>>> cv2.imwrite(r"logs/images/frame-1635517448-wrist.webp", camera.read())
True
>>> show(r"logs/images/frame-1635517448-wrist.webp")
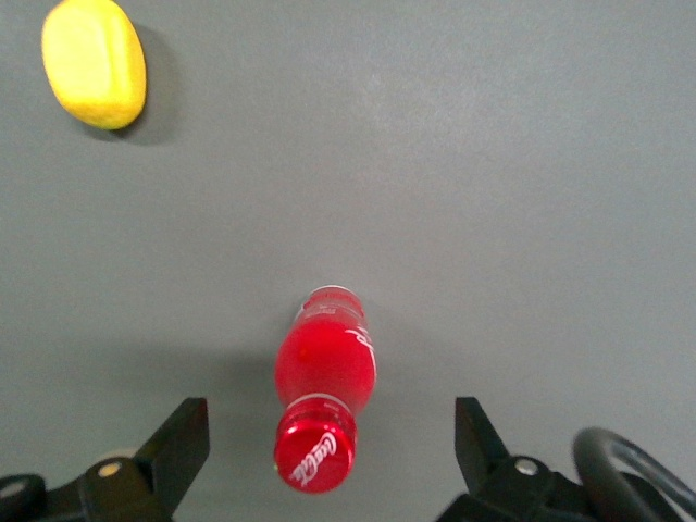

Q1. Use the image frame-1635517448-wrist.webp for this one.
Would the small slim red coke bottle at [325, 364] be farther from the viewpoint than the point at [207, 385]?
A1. no

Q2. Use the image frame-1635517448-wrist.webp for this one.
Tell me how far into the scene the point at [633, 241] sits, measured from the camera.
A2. roughly 319 mm

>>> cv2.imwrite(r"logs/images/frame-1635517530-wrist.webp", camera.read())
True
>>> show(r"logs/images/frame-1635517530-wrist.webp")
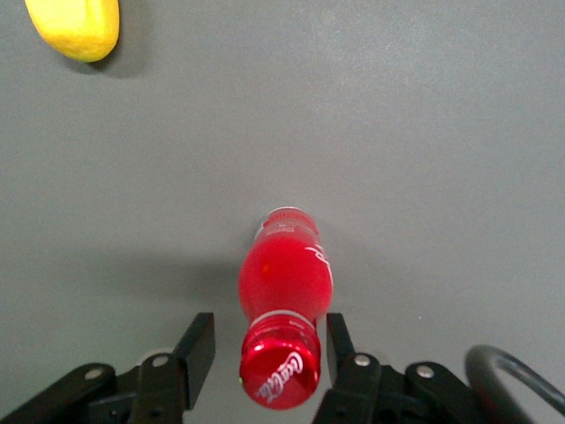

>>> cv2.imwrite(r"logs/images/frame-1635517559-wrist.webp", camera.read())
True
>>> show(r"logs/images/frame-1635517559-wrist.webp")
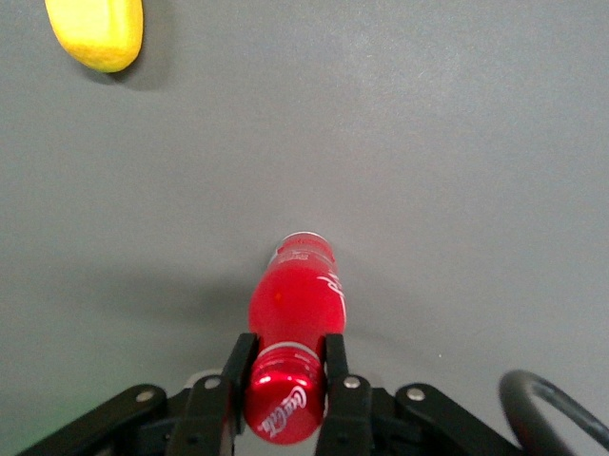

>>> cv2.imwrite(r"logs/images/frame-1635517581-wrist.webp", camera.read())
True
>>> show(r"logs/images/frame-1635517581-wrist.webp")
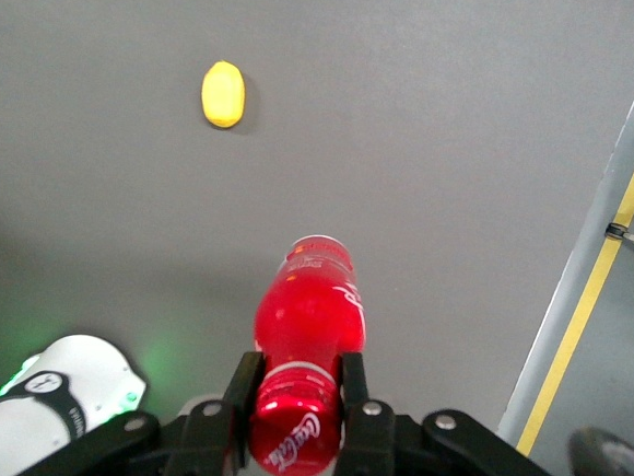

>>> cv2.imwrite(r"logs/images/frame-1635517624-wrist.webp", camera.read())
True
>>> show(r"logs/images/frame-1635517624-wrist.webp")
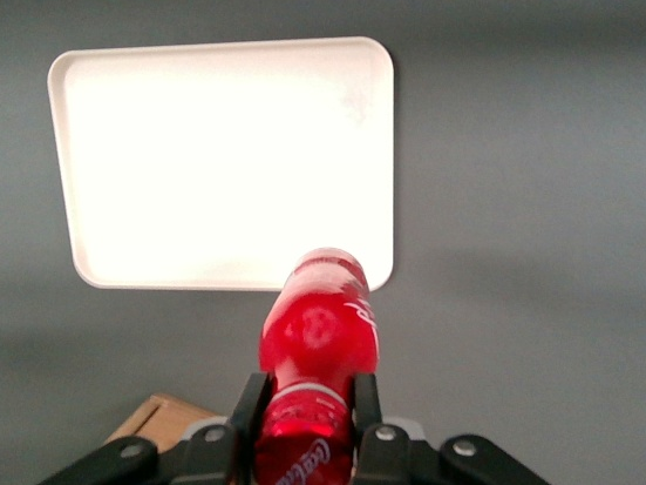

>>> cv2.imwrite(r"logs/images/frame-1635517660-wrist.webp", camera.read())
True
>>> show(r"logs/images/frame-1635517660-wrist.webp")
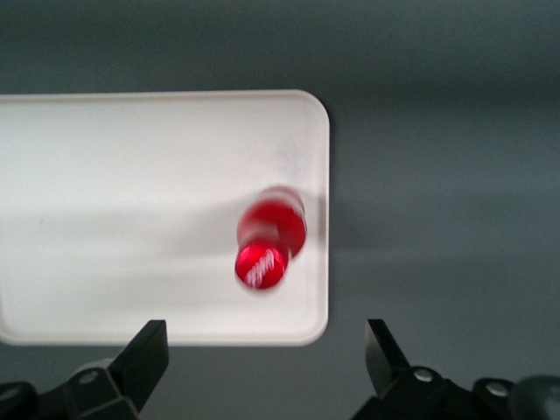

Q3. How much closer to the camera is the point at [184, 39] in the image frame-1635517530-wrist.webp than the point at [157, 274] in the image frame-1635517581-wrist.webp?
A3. 377 mm

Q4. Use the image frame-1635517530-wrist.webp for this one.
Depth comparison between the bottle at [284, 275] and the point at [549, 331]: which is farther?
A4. the point at [549, 331]

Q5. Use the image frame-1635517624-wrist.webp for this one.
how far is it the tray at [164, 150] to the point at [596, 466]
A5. roughly 622 mm

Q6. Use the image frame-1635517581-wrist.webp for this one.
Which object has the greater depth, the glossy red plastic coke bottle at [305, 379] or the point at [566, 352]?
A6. the point at [566, 352]

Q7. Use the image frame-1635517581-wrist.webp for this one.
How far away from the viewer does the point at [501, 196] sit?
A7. roughly 599 mm

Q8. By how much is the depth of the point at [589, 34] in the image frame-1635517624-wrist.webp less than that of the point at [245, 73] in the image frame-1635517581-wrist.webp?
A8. 133 mm

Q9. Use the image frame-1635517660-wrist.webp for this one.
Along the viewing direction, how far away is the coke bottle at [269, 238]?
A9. roughly 183 mm

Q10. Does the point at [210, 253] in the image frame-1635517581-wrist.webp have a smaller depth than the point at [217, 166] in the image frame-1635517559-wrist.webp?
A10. no

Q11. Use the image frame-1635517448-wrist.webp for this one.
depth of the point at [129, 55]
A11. roughly 262 mm

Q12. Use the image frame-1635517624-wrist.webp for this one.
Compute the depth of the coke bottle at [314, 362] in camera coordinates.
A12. roughly 146 mm

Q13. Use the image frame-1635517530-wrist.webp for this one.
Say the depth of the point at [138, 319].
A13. roughly 300 mm

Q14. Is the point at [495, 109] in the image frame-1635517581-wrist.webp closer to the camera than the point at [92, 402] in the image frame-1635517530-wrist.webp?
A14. no

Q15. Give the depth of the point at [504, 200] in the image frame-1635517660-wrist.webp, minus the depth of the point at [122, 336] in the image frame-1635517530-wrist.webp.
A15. 47 mm

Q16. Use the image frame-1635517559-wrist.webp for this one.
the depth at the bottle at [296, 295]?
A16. roughly 163 mm

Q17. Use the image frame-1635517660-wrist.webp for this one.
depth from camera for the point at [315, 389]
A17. roughly 387 mm

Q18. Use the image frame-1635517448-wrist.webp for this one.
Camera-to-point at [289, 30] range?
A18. roughly 292 mm

